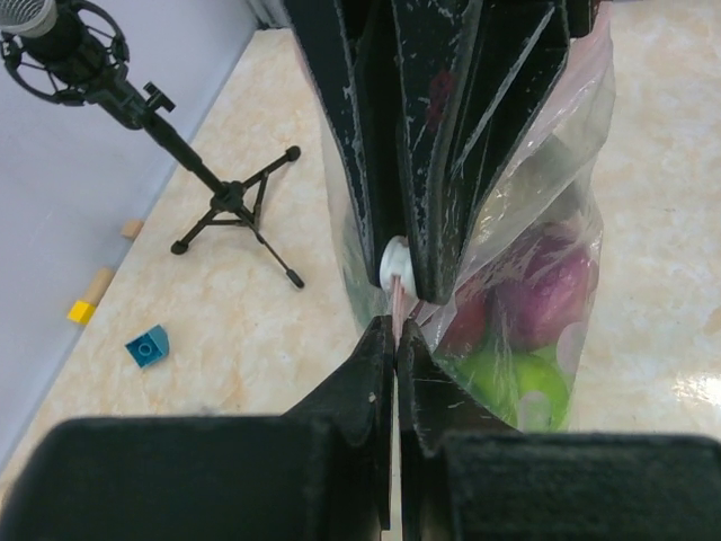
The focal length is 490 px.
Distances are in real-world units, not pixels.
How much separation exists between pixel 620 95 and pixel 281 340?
434 mm

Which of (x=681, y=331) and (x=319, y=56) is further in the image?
(x=681, y=331)

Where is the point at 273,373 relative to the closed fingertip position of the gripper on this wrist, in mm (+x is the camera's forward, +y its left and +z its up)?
(342, 96, -83)

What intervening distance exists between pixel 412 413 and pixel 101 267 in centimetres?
68.0

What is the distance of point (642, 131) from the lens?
459 mm

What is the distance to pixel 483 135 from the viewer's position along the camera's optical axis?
0.424 ft

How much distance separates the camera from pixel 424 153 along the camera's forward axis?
0.103m

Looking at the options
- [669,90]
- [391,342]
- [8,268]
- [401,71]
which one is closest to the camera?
[401,71]

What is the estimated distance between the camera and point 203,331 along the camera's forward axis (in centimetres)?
54.8

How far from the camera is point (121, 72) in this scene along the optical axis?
1.434ft

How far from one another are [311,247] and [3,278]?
13.74 inches

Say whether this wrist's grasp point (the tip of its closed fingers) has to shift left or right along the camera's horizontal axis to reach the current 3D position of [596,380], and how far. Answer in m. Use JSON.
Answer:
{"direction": "right", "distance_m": 0.178}

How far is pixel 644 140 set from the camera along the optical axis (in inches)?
17.81

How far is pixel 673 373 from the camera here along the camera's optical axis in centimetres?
35.5

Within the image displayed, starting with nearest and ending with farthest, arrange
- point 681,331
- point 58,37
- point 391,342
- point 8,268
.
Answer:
1. point 391,342
2. point 681,331
3. point 58,37
4. point 8,268

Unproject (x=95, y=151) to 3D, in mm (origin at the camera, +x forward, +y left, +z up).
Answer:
(643, 338, 152)

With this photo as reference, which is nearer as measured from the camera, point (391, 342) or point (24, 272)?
point (391, 342)

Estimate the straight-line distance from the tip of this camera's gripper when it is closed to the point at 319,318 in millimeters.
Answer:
356

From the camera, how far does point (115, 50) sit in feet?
1.433

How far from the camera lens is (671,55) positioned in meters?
0.484

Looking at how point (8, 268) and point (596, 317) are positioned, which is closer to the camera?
point (596, 317)

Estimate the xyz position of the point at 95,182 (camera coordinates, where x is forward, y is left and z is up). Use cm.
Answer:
(64.8, 34.1, 11.4)

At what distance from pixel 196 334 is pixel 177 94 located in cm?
38.7

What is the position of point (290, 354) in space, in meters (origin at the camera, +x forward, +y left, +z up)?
(0.493, 0.070, -0.084)

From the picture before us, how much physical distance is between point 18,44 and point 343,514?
1.700 ft

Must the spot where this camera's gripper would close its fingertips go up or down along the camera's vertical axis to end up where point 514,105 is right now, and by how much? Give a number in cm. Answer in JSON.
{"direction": "up", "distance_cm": 6.4}

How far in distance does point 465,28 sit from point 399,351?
0.070 meters
